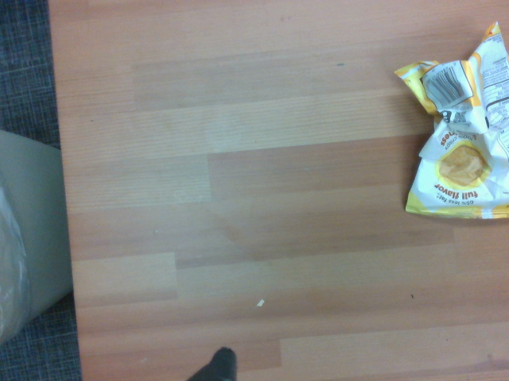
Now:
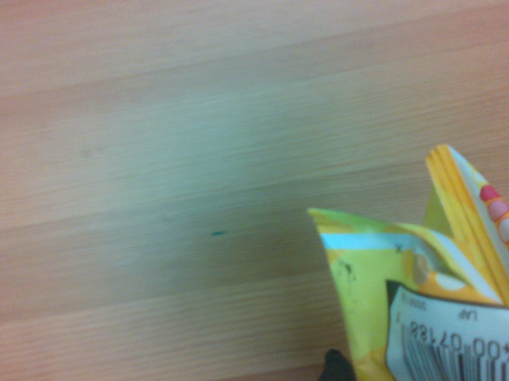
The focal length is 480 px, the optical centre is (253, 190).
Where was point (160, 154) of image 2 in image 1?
[314, 25]
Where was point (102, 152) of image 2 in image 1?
[288, 23]
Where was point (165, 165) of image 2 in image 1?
[316, 31]
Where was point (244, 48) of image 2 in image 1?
out of view
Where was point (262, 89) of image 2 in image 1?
out of view
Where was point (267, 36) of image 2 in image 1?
out of view
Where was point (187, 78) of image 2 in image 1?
out of view
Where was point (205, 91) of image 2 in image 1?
out of view
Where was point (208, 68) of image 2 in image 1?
out of view
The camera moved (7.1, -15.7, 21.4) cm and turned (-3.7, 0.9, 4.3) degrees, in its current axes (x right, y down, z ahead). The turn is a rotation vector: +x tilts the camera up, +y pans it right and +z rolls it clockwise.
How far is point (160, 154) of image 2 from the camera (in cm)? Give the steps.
Same point in image 1: (314, 25)
Lens distortion: small
Without the rotation = (314, 25) rotated by (3.7, -0.9, -4.3) degrees = (294, -14)
Parallax in y = -14 − 154 = -168 px
Pixels from centre = -14 − 190 = -204 px
Depth = (focal length × move down − pixels from centre × move ahead) / parallax = (480 × (-15.7) − (-204) × 21.4) / (-168) = (-7536 − (-4365.6)) / (-168) = -3170.4 / (-168) = 18.9 cm
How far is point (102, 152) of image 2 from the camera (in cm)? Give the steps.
Same point in image 1: (288, 23)
Lens distortion: small
Without the rotation = (288, 23) rotated by (3.7, -0.9, -4.3) degrees = (267, -14)
Parallax in y = -14 − 152 = -166 px
Pixels from centre = -14 − 190 = -204 px
Depth = (focal length × move down − pixels from centre × move ahead) / parallax = (480 × (-15.7) − (-204) × 21.4) / (-166) = (-7536 − (-4365.6)) / (-166) = -3170.4 / (-166) = 19.1 cm
